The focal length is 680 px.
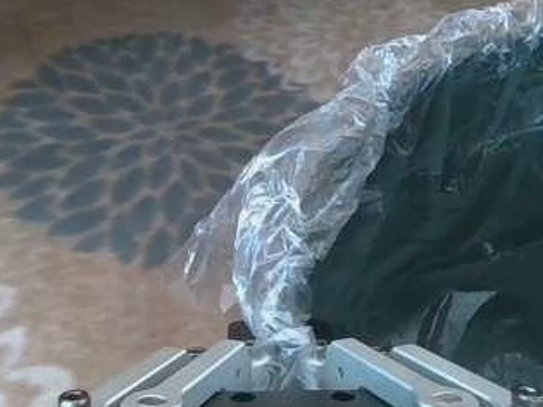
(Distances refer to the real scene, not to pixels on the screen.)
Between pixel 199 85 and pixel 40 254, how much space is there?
0.300m

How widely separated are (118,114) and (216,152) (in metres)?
0.121

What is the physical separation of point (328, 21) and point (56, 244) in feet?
1.703

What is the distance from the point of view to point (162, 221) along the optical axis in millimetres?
666

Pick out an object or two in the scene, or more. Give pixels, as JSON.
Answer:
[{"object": "bin", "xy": [499, 202]}]

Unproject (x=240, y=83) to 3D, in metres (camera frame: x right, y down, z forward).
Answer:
(-0.038, -0.147, 0.829)

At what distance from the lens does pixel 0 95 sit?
747 mm

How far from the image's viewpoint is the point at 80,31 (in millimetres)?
849

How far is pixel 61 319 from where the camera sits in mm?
577

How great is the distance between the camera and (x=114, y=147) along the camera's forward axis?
0.722 meters

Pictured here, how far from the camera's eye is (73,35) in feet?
2.760

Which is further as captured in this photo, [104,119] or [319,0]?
[319,0]

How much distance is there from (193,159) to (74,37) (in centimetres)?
25.4

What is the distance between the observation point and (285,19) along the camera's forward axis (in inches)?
36.97

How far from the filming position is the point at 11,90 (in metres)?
0.756

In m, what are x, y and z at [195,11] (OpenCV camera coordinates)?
(-0.104, -0.263, 0.919)
